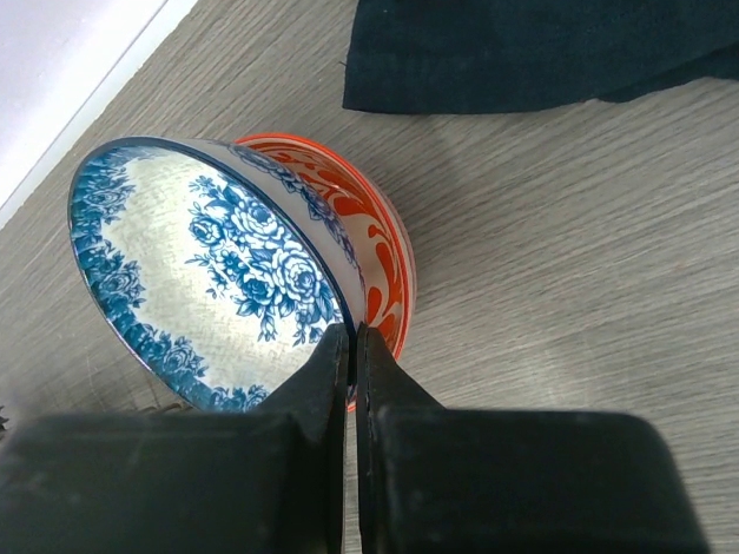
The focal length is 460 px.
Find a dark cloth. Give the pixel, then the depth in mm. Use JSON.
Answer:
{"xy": [532, 45], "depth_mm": 157}

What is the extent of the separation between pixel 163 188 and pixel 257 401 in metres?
0.090

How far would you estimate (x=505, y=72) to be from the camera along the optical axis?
170 millimetres

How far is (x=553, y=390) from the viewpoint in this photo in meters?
0.199

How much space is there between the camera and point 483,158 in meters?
0.192

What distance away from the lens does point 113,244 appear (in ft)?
0.574

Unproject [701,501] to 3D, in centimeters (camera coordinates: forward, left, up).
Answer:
(18.1, -13.0, -8.8)

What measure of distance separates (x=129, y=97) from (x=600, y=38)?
0.263 m

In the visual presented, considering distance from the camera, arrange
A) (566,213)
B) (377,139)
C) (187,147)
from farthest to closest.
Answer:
(377,139)
(566,213)
(187,147)

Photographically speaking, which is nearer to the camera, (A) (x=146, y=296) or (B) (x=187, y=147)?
(B) (x=187, y=147)

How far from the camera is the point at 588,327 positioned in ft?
0.614

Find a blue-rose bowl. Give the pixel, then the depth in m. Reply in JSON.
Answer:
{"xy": [208, 269], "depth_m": 0.190}

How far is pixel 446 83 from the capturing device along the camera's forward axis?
0.186 meters

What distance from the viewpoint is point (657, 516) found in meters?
0.030

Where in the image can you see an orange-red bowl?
(378, 245)

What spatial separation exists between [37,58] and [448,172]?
25.7 centimetres

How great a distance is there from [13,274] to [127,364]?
0.513ft

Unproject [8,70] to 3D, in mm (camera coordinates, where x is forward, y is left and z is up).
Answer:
(270, 215, 123)

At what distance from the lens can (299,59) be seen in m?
0.221
